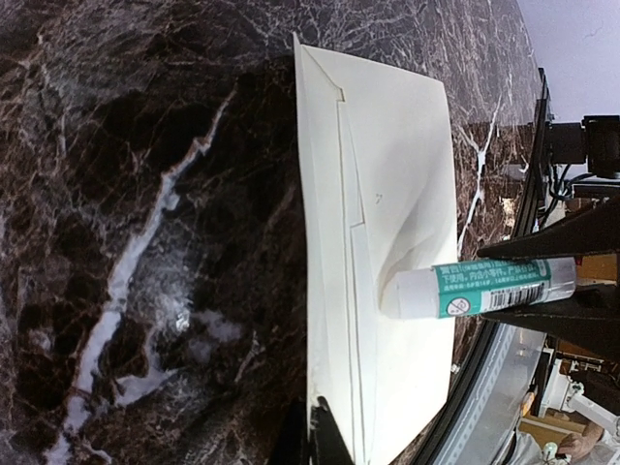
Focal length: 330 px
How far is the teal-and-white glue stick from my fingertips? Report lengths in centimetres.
Looks like 7.6cm.
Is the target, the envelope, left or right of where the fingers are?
It's right for the envelope.
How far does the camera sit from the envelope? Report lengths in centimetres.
I'd estimate 13.2cm.
